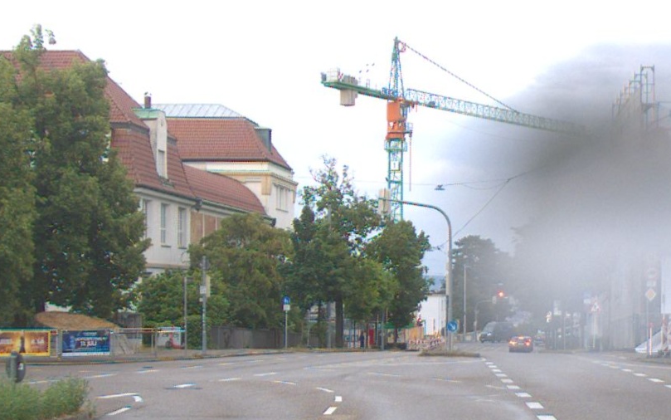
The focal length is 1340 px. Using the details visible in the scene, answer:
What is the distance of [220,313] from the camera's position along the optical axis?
68.5m

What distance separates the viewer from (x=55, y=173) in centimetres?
6002

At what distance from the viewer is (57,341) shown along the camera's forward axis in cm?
5270

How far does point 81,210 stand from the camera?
59004 millimetres

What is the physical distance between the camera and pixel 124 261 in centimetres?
6042

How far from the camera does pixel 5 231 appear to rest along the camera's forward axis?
2015 inches

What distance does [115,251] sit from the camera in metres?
60.6

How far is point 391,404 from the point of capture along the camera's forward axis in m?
22.2

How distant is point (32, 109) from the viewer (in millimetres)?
60631

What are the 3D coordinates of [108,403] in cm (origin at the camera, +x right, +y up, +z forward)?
(-382, -313, 2301)
